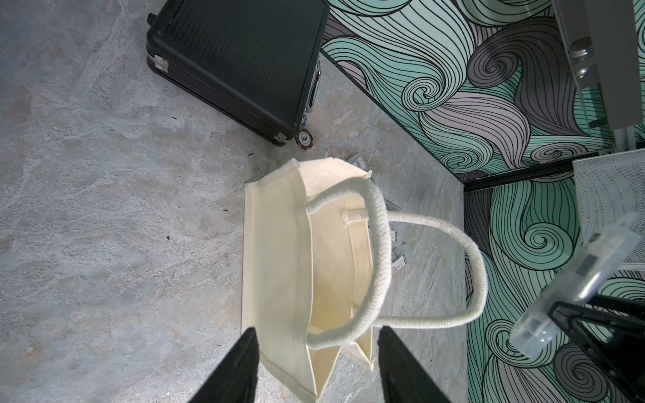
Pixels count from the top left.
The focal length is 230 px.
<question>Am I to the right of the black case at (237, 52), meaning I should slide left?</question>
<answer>Yes.</answer>
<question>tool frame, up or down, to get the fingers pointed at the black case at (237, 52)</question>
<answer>Up.</answer>
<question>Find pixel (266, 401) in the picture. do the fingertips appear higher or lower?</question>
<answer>Higher.</answer>
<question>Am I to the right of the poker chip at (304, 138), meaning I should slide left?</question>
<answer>Yes.</answer>
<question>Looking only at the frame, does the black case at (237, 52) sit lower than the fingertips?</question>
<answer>No.</answer>
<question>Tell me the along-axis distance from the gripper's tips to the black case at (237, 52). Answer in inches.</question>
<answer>12.6 inches.</answer>
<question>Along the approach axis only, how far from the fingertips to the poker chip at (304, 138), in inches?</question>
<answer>Approx. 15.3 inches.</answer>
